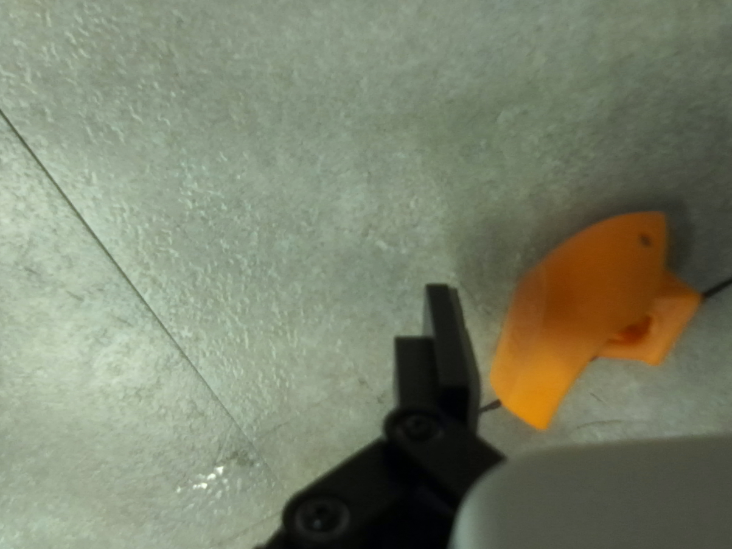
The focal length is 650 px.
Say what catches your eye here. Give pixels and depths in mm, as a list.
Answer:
- curved orange block (563, 309): 152 mm

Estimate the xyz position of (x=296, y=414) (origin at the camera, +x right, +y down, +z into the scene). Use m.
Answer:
(-0.020, 0.041, 0.188)

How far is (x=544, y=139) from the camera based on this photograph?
16.6 centimetres

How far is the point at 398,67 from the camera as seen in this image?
0.525ft

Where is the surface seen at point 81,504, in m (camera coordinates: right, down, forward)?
(-0.087, 0.070, 0.196)

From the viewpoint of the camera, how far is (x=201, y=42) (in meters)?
0.157

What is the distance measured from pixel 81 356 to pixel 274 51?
99 mm

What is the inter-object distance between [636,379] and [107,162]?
0.157m

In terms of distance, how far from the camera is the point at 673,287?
0.158m

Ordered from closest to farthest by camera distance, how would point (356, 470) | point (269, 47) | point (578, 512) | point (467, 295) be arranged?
point (578, 512)
point (356, 470)
point (269, 47)
point (467, 295)

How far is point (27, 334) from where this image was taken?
0.179 meters

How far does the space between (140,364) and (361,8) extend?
112 mm

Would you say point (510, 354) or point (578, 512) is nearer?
point (578, 512)

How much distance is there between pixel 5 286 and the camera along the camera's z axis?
0.174 m

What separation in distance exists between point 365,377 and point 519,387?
45 mm

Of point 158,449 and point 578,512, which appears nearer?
point 578,512

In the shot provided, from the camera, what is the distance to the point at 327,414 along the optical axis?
0.188 metres

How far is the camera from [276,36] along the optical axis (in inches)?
6.19
